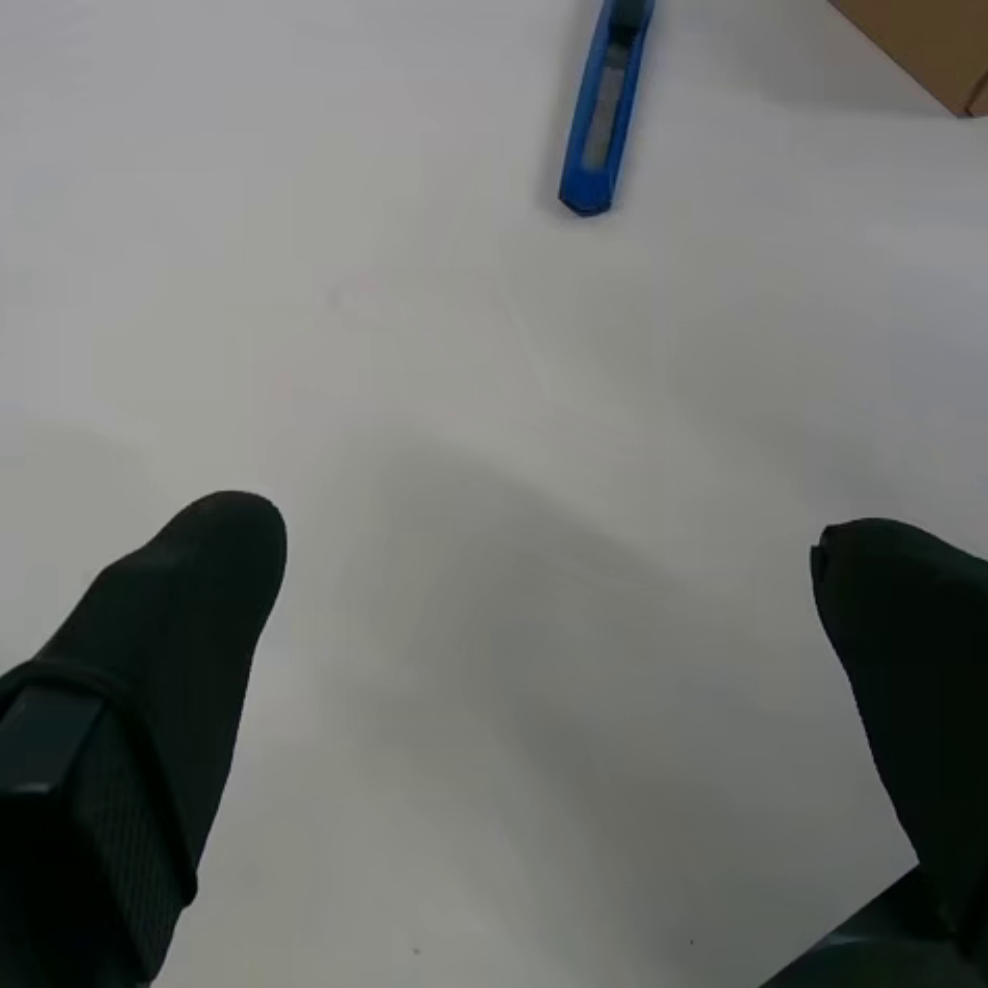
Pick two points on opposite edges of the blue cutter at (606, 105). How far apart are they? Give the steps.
Physical size ≈ 1.4 cm
Edge pixels: (579, 100), (632, 111)
Apparent size = √((632 − 579)² + (111 − 100)²) = 54 px
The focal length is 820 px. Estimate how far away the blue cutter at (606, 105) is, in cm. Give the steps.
Distance from the camera = focal length × physical size / apparent size = 820 × 1.4 / 54 = 21.3 cm
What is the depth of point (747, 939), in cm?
11.5
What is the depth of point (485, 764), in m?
0.126
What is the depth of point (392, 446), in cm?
15.5
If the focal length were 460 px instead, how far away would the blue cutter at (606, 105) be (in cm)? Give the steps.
Distance from the camera = focal length × physical size / apparent size = 460 × 1.4 / 54 = 11.9 cm
